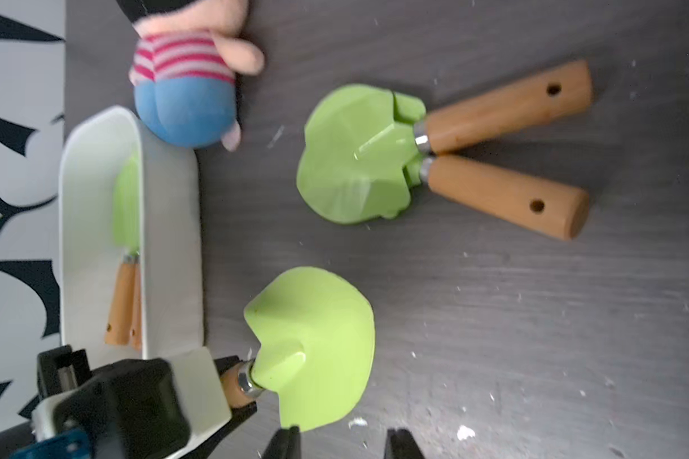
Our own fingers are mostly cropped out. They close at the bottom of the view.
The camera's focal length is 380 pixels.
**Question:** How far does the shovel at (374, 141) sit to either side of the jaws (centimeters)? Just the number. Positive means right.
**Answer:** +1.3

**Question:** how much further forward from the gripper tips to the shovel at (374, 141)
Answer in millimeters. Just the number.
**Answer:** 177

